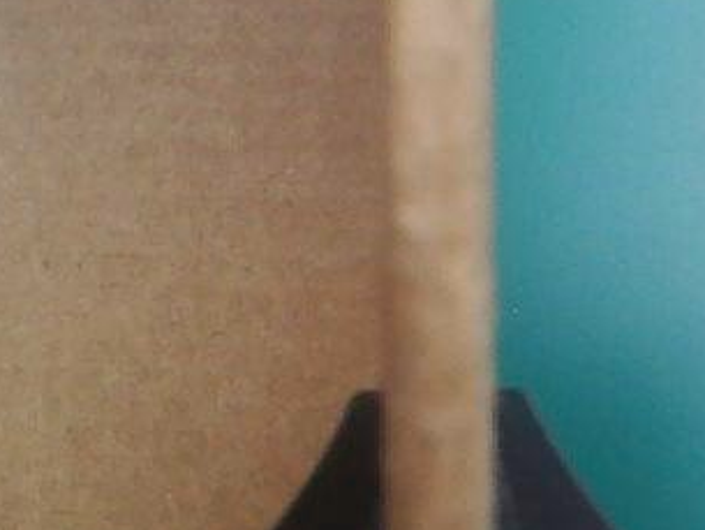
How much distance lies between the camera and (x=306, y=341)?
0.149 metres

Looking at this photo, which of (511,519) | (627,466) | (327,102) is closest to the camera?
(511,519)

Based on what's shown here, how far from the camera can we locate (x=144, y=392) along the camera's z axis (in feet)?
0.497

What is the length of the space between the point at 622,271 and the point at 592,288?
0.010 meters

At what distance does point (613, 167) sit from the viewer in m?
0.351

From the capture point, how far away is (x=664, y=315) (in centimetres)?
33.5

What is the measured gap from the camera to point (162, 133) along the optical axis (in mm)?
146

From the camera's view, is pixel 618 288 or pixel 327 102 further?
pixel 618 288

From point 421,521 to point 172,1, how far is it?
9.0cm

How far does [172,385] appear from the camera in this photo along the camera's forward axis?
15.1 centimetres

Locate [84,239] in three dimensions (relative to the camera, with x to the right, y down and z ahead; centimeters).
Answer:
(-3.4, -0.3, 14.9)

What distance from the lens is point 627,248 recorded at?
344 mm

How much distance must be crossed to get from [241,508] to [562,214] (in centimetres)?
22.0

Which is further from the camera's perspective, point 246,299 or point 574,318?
point 574,318

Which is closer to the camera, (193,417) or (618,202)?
(193,417)

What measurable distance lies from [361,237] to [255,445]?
31mm

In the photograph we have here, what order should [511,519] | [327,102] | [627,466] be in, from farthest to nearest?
[627,466]
[327,102]
[511,519]

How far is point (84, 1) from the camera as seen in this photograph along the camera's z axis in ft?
0.469

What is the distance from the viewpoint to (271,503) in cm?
15.5

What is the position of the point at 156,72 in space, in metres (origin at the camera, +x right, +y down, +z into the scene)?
(-0.025, -0.024, 0.144)

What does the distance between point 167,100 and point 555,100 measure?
23.8cm

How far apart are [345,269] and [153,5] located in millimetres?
41

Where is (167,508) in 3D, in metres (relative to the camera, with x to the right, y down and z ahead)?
(-0.024, 0.031, 0.154)
